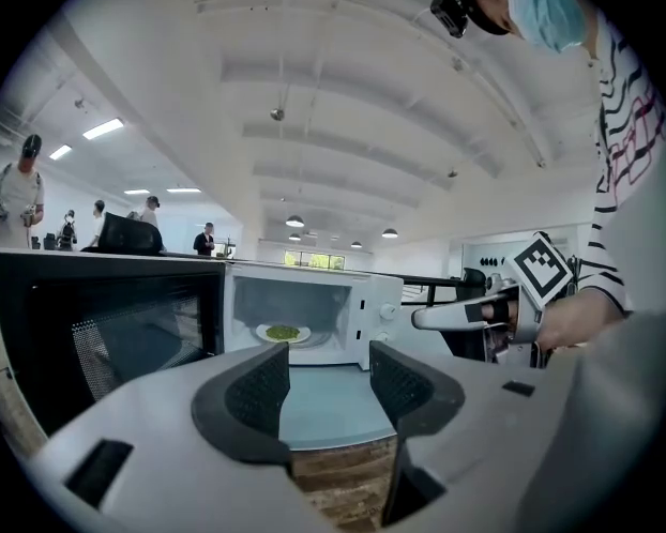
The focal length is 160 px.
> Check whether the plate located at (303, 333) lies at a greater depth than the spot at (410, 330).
Nope.
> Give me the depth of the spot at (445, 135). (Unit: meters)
2.196 meters.
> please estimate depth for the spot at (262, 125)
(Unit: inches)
97.1 inches.
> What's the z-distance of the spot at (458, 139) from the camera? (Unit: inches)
87.1 inches.
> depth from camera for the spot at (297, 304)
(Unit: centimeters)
62.4 centimeters.
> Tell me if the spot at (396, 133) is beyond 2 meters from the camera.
Yep.
